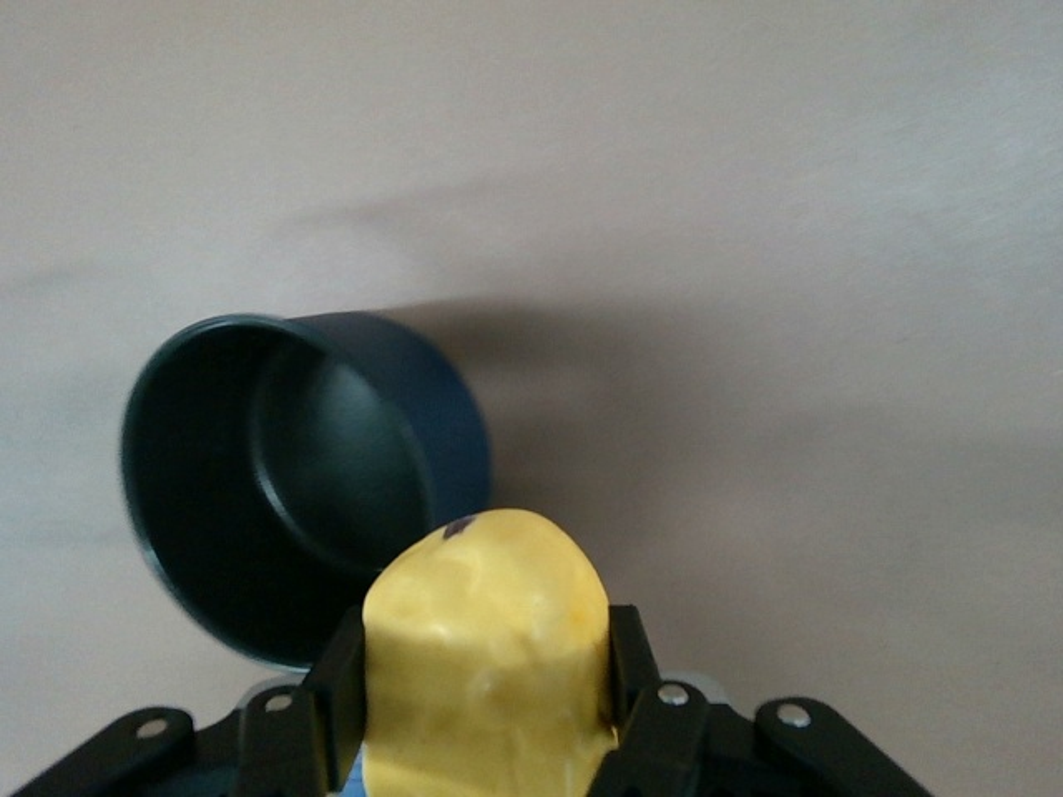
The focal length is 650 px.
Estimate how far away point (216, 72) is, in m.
0.344
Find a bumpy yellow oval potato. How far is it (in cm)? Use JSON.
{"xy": [489, 618], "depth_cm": 13.0}
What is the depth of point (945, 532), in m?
0.278
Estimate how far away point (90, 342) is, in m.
0.415
